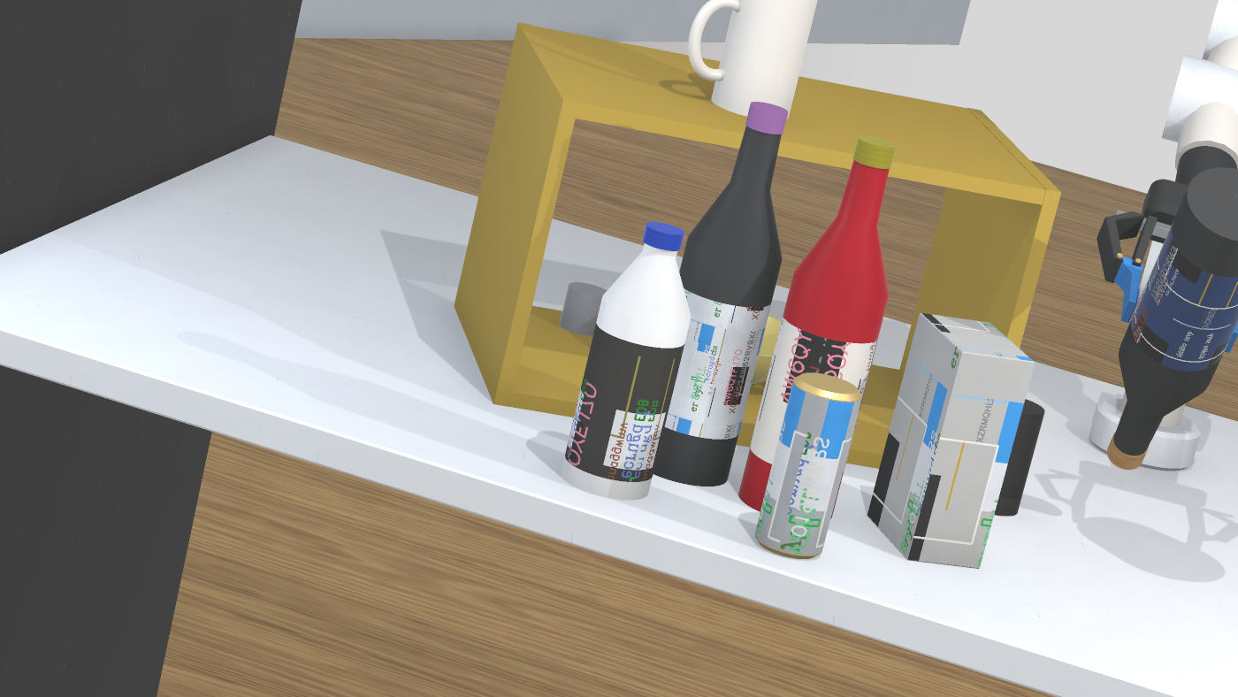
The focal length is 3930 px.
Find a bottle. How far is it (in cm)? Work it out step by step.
Position in the image: (725, 310)
Edges: (677, 482), (770, 103)
Size in pixels = sqrt((770 - 677)^2 + (482 - 103)^2) = 390 px
True size ≈ 30.7 cm
Depth = focal length * true size / size in pixels = 3930 * 30.7 / 390 = 309.4 cm
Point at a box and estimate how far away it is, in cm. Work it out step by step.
Position in the image: (950, 440)
Edges: (919, 561), (981, 321)
Size in pixels = sqrt((981 - 919)^2 + (561 - 321)^2) = 248 px
True size ≈ 19.4 cm
Depth = focal length * true size / size in pixels = 3930 * 19.4 / 248 = 307.4 cm
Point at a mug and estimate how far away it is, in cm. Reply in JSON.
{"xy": [755, 51], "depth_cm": 319.0}
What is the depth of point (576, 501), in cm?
298.6
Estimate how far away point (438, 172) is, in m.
6.506
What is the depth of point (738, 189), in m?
3.048
